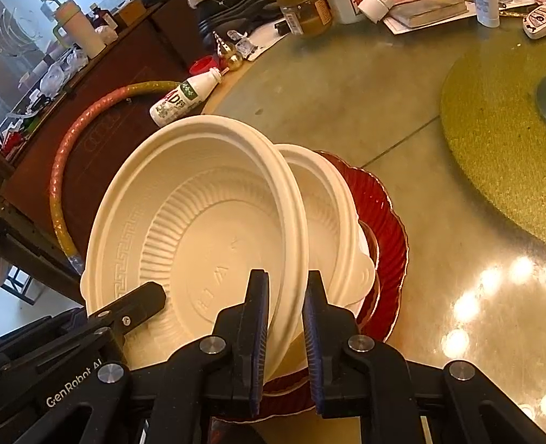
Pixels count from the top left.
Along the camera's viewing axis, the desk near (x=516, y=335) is 7 inches out.
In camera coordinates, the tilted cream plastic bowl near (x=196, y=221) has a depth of 8 inches.
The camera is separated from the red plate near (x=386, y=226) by 8 inches.
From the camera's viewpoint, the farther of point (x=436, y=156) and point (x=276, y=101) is point (x=276, y=101).
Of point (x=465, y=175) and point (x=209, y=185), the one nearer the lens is point (x=209, y=185).
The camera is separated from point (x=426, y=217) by 11 inches.
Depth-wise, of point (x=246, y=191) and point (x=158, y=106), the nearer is point (x=246, y=191).
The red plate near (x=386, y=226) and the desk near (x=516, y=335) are 5 inches apart.
